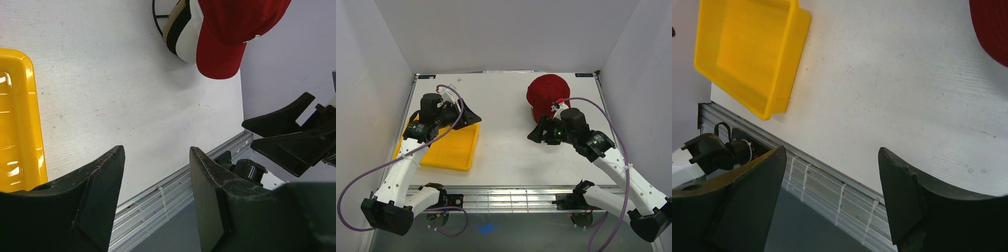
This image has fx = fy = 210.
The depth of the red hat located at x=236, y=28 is 34.1 centimetres.
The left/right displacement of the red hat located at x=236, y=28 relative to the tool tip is 12.4 centimetres right.
